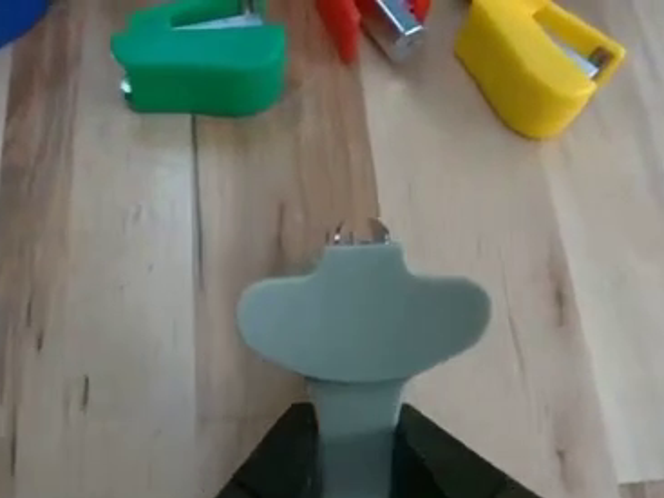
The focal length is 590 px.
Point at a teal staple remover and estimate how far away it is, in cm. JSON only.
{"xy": [201, 51], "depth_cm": 13.2}
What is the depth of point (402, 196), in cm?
14.3
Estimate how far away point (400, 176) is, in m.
0.144
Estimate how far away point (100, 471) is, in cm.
11.7
